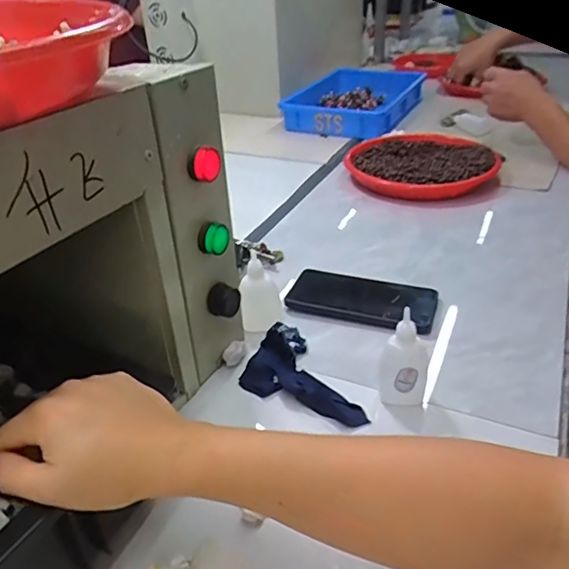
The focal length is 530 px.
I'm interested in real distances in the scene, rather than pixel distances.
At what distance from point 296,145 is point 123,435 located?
1.08m

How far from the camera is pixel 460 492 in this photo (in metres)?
0.28

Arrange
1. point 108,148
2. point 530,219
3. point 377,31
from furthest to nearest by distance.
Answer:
1. point 377,31
2. point 530,219
3. point 108,148

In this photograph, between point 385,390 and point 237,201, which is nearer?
point 385,390

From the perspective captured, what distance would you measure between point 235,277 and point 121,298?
4.26 inches

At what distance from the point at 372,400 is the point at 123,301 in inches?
9.32

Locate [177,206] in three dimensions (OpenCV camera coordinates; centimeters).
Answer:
(-8.6, -6.2, 42.1)

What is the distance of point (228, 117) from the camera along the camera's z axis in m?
1.37

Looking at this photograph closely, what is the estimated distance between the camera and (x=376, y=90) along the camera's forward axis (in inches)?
55.24

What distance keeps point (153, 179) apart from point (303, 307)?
0.865 ft

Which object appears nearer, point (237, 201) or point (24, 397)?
point (24, 397)

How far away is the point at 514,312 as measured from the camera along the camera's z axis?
1.930 ft

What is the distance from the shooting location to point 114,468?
28.2 centimetres

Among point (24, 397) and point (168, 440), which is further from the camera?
point (24, 397)

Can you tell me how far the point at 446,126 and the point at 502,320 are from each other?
2.635ft

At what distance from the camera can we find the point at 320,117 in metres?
1.17

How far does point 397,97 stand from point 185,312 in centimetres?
110.5

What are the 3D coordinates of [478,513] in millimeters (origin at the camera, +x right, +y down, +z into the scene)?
(101, 119, 273)

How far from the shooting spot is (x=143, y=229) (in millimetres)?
402

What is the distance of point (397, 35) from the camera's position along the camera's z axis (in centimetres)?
218.9

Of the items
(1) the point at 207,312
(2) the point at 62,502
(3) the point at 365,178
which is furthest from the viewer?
(3) the point at 365,178

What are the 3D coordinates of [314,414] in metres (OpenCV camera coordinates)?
(0.027, 0.116, 0.470)

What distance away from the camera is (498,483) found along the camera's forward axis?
0.27 metres
